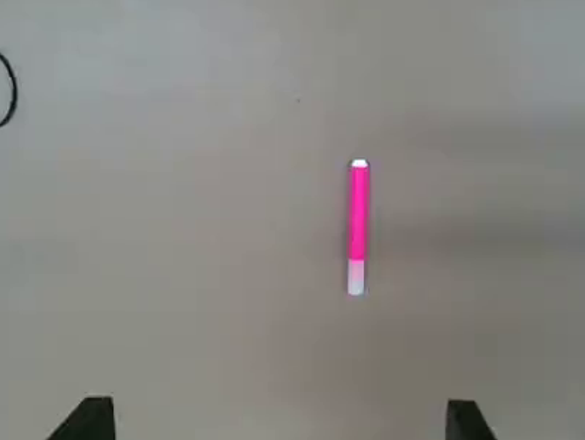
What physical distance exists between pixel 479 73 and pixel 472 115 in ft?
0.127

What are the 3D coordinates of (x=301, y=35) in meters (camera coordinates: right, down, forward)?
(0.009, -0.167, 0.514)

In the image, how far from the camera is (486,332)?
571 millimetres

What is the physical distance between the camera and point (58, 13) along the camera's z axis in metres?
0.518

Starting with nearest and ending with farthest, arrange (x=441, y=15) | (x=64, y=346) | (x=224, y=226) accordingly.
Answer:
1. (x=441, y=15)
2. (x=224, y=226)
3. (x=64, y=346)

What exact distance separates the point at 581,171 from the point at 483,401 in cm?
25.7

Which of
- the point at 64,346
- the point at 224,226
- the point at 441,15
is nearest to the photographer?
the point at 441,15

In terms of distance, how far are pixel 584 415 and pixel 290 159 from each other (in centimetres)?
41.7

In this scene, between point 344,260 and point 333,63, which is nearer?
point 333,63

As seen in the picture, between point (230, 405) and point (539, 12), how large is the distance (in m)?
0.491

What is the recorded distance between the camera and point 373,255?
1.826 feet

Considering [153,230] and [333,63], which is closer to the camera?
[333,63]

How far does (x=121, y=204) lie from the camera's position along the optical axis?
1.823 ft

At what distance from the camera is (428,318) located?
1.868ft

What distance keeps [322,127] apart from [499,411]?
1.163 feet

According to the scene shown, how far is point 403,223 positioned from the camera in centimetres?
54.8

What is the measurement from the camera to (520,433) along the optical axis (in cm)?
59.6

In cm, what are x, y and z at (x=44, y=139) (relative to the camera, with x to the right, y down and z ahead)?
(-23.5, -7.7, 54.4)

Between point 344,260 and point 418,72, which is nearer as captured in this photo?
point 418,72

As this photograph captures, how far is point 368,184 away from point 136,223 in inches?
9.06

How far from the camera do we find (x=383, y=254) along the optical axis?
21.88 inches

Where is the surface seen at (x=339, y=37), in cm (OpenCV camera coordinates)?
(4.3, -16.6, 51.3)

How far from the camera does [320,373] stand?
58.8 cm
